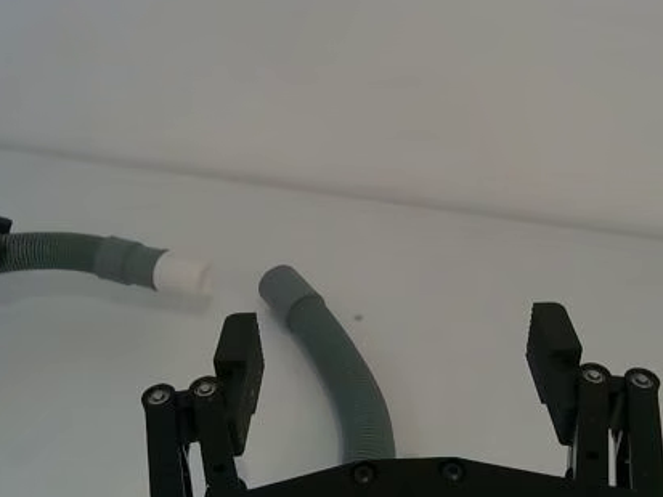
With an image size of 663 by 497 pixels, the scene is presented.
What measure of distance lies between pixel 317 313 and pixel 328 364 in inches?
1.47

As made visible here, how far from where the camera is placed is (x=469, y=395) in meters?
0.34

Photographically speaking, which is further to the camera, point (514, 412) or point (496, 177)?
point (496, 177)

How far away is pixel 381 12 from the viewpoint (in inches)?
16.93

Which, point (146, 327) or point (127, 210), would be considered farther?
point (127, 210)

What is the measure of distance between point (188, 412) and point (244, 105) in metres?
0.39

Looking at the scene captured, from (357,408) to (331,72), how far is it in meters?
0.26

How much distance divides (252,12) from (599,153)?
0.877ft

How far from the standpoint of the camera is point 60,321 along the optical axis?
0.39 meters

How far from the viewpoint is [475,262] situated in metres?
0.44

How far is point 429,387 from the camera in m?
0.34

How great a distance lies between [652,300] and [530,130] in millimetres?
142

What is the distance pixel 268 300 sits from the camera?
38.7cm

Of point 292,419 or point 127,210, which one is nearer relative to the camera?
point 292,419

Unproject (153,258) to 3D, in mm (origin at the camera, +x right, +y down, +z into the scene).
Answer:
(-106, 6, 383)

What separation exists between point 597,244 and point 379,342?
7.39 inches

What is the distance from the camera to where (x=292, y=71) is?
0.48m

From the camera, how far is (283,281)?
0.39 metres

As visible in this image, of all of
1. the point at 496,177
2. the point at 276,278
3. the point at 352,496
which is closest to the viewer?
the point at 352,496

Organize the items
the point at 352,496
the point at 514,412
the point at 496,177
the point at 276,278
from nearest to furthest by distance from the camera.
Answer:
the point at 352,496 < the point at 514,412 < the point at 276,278 < the point at 496,177

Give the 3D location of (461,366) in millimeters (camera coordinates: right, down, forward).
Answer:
(74, 67, 357)

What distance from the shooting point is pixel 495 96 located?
434 millimetres

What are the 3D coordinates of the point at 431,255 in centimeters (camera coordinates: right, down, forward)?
(7.2, 0.5, 45.0)
